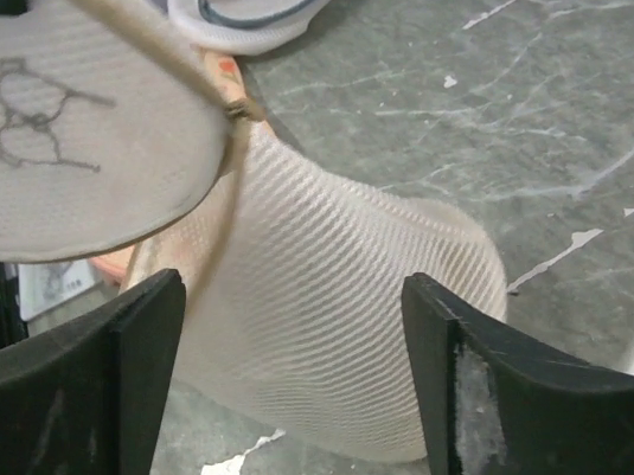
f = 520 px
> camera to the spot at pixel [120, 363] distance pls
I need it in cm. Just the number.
10.1
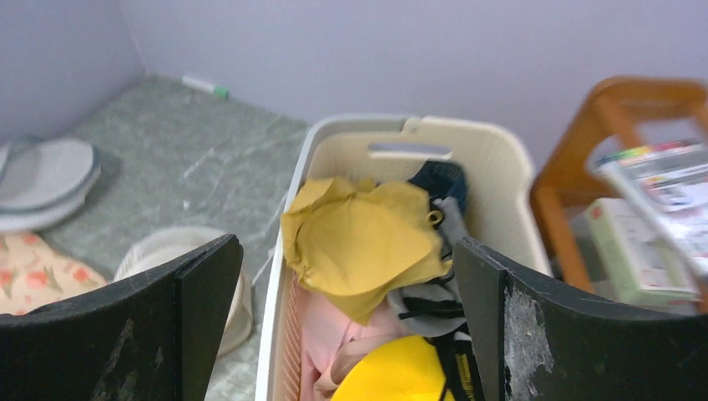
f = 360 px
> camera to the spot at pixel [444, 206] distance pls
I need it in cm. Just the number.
42.3
